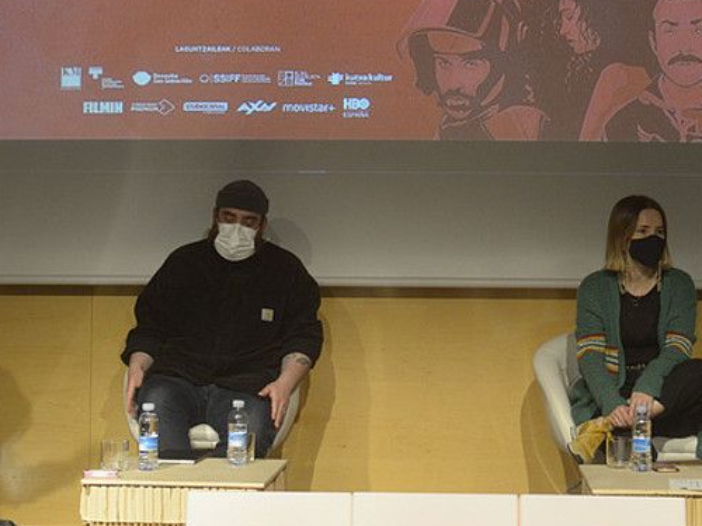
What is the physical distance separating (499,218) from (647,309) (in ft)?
2.22

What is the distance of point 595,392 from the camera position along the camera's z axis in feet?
14.8

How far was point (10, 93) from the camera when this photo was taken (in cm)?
517

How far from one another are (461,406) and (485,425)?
11 centimetres

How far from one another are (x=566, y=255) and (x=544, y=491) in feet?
2.74

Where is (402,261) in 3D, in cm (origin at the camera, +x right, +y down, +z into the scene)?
(18, -1, 515)

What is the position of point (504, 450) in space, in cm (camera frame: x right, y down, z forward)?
(53, 64, 521)

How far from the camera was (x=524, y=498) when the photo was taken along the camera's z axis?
10.1ft

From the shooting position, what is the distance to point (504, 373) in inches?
205

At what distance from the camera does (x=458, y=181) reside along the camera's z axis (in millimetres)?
5110

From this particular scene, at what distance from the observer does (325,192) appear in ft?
16.9

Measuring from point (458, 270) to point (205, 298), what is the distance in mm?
879

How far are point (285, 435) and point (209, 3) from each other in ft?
4.85

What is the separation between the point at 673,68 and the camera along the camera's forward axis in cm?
505

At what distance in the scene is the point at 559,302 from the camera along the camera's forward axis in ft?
17.0

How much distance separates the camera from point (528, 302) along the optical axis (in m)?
5.19

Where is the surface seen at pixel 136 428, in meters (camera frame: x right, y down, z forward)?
(-0.62, 0.48, 4.42)

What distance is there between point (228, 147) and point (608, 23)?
1352 millimetres
